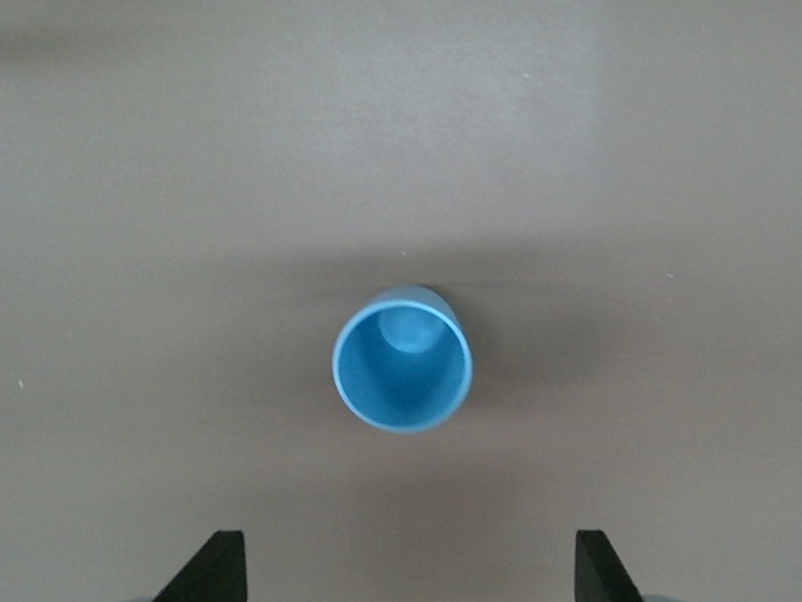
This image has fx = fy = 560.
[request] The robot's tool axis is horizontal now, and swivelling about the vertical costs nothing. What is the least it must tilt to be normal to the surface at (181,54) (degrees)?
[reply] approx. 90°
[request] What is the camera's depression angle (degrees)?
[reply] approx. 76°
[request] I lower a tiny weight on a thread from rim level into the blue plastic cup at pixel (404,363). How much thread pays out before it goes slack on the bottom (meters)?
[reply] approx. 0.103 metres
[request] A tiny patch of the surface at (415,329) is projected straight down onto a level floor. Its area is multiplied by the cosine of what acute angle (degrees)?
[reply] approx. 1°
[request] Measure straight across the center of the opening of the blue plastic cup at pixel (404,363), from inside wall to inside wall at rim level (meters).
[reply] approx. 0.074 metres
